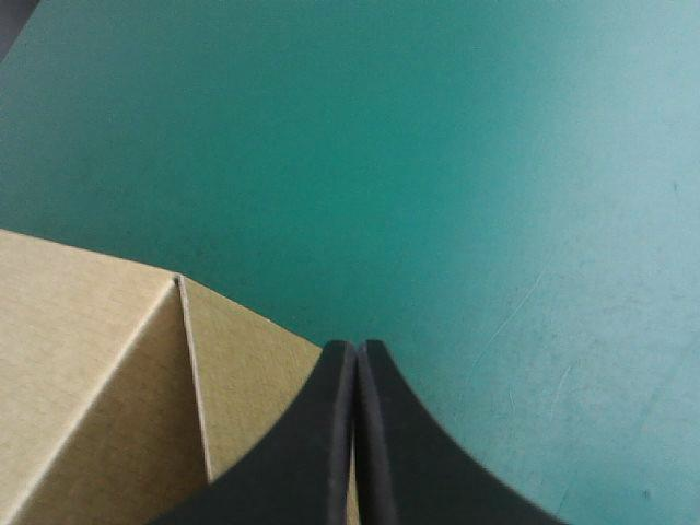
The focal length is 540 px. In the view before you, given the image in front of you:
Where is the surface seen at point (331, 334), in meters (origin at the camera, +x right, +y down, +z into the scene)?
(-0.012, 0.067, 0.374)

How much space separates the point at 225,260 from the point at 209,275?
0.02 meters

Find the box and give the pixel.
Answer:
(100, 383)

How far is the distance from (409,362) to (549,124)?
7.50 inches

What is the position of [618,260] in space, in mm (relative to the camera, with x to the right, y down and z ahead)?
(156, 14, 316)

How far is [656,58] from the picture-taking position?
36.4 centimetres

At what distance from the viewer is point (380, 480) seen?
0.07 metres

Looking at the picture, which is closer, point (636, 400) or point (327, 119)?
point (636, 400)

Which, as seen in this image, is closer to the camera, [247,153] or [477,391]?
[477,391]

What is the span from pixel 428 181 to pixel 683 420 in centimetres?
21.4

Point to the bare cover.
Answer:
(243, 372)

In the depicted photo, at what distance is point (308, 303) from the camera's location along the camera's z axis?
394 mm

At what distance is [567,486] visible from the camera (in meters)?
0.28

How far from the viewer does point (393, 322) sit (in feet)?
1.18

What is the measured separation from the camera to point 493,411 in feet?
1.01

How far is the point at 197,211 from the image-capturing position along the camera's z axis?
486 mm

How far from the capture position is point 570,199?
1.132 feet

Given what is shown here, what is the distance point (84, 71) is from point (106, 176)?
0.19 m
